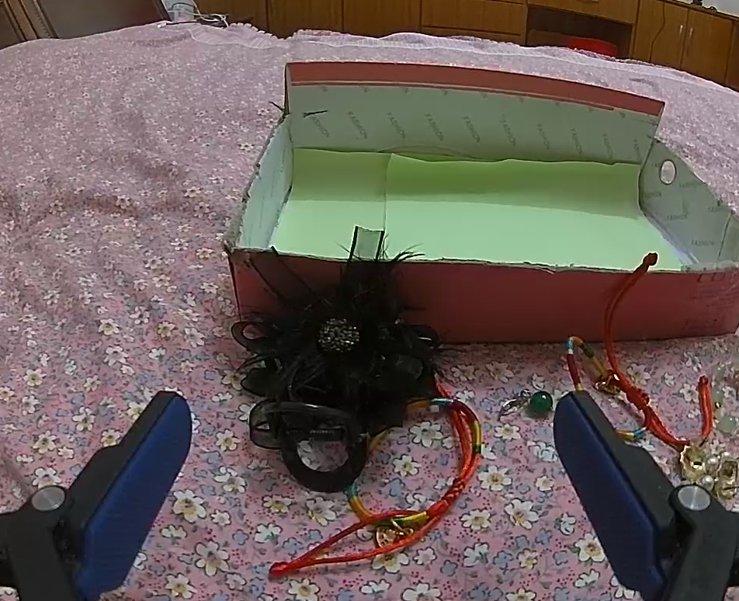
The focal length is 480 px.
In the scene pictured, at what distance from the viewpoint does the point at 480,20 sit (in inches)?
77.29

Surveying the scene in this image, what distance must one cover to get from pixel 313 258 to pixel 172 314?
0.284 ft

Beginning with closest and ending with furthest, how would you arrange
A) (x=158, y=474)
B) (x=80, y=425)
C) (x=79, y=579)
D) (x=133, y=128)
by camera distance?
(x=79, y=579) → (x=158, y=474) → (x=80, y=425) → (x=133, y=128)

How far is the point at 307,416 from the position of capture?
16.5 cm

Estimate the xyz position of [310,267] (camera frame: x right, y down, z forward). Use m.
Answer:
(-0.023, -0.013, 0.185)

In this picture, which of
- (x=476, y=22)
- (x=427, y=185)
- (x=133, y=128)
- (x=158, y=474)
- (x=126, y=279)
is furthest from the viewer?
(x=476, y=22)

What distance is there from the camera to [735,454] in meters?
0.154

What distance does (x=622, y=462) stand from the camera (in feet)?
0.259

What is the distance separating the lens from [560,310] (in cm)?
19.8

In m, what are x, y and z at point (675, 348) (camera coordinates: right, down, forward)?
(0.154, 0.026, 0.204)

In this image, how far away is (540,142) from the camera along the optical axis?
31.3 cm

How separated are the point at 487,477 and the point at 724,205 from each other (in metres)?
0.236

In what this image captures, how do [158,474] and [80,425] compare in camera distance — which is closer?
[158,474]

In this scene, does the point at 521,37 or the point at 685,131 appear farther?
the point at 521,37

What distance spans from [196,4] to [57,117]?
2.014 m

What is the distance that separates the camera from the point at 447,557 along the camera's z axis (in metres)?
0.140

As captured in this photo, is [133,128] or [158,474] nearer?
[158,474]

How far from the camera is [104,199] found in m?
0.312

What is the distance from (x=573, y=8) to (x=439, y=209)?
90.17 inches

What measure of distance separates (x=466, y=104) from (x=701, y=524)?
0.293 metres

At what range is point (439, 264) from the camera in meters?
0.181

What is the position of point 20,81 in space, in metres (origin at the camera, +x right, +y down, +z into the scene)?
(-0.515, -0.313, 0.506)

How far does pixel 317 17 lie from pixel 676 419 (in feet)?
7.658
